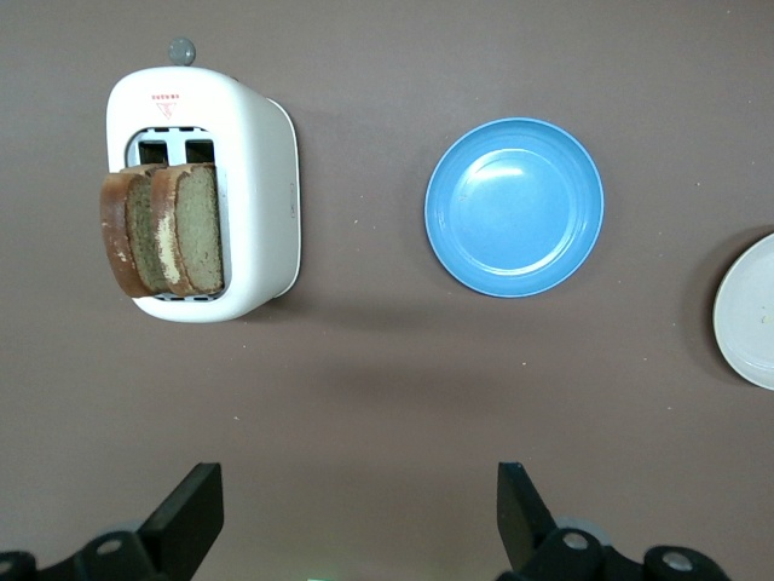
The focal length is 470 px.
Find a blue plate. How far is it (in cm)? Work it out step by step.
Position in the image: (514, 206)
Edges: (425, 207), (604, 207)
Size in pixels = 604 − 425 = 179 px
Actual size ≈ 19.9 cm
Depth = focal length × actual size ÷ size in pixels = 470 × 19.9 ÷ 179 = 52.3 cm
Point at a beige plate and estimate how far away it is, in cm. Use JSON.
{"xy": [750, 314], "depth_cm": 54.5}
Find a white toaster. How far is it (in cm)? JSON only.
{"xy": [247, 194], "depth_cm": 40.6}
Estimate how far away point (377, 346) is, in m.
0.590
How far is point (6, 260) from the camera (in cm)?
59.6
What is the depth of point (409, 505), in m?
0.631
